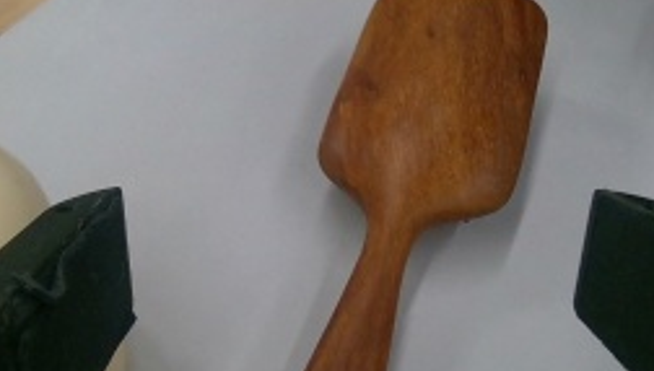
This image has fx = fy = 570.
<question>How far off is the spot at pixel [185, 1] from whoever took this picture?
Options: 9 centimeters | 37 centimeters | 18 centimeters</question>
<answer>37 centimeters</answer>
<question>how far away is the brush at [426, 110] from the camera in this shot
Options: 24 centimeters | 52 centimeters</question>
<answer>24 centimeters</answer>
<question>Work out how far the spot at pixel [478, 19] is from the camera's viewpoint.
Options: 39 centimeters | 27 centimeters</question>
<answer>27 centimeters</answer>
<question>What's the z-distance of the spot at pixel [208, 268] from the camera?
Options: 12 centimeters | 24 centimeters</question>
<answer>24 centimeters</answer>
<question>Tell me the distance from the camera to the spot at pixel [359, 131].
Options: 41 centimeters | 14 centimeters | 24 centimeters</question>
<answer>24 centimeters</answer>
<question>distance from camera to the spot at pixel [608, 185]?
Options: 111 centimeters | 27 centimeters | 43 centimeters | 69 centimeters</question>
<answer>27 centimeters</answer>
